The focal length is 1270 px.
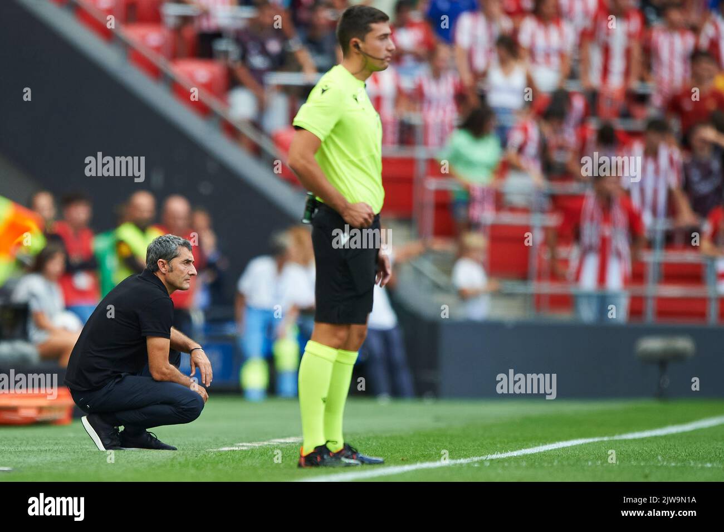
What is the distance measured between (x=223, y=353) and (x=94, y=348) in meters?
7.50

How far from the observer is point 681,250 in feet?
51.8

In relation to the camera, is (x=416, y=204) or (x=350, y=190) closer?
(x=350, y=190)

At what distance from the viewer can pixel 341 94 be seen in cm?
670

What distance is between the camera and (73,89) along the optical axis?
15922mm

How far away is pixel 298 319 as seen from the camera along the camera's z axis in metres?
15.1

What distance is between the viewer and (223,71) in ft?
54.2

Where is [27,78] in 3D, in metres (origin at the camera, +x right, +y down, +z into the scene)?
(-4.16, -2.33, 15.81)

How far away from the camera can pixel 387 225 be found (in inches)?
627

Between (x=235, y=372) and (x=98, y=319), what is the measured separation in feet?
25.1

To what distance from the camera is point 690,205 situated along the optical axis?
16016 mm

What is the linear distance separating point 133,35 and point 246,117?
6.37ft

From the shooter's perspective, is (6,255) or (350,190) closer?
(350,190)

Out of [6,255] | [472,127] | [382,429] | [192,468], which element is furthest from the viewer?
[472,127]

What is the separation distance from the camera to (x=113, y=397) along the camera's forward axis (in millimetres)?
7312

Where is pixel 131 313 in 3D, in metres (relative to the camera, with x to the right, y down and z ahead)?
(-1.31, 0.27, 7.26)

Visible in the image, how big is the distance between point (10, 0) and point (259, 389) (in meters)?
5.83

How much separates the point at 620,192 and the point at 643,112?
2.96m

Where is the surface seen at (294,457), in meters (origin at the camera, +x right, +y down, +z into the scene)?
(-0.38, 1.07, 7.14)

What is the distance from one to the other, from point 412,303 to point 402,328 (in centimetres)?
32

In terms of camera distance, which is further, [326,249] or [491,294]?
[491,294]

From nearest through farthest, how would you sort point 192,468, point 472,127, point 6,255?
point 192,468
point 6,255
point 472,127
